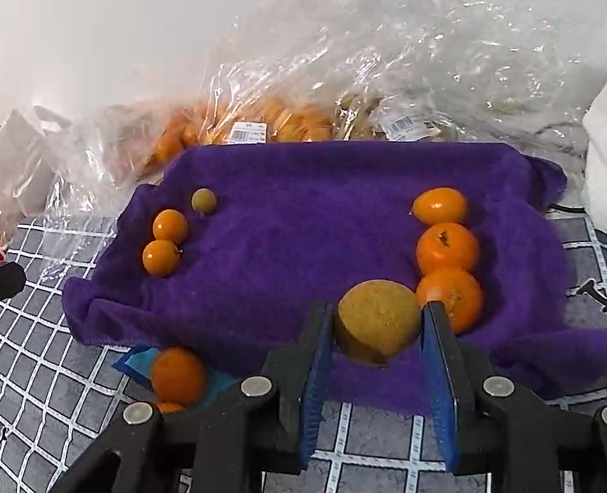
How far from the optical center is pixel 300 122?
408 mm

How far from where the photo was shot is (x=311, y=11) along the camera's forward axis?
1.244 ft

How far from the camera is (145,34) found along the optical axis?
483 millimetres

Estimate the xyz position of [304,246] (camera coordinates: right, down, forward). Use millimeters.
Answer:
(1, 0, 316)

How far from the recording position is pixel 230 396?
81 millimetres

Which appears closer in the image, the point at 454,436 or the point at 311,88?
the point at 454,436

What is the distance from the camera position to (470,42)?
329 mm

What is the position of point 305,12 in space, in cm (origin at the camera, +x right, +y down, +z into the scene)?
(-0.7, -25.6, 38.0)

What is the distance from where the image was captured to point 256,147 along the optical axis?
38.2cm

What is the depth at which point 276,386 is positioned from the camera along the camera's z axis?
0.277ft

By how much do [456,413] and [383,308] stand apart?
1.73 inches

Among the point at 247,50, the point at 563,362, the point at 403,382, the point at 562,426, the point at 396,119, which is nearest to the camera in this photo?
the point at 562,426

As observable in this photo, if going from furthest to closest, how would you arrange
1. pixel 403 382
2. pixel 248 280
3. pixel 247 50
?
pixel 247 50 → pixel 248 280 → pixel 403 382

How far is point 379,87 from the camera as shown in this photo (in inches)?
14.81

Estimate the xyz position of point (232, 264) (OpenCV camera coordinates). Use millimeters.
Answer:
(-60, 15, 323)

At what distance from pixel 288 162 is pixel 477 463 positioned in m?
0.335

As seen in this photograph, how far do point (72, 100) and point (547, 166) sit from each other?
2.479 ft

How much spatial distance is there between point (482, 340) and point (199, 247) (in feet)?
0.812

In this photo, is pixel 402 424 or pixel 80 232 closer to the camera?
pixel 402 424

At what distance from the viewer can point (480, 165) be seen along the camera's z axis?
298 mm

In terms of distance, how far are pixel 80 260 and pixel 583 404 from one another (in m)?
0.470

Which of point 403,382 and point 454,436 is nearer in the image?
point 454,436

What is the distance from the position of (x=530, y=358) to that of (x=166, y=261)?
280mm
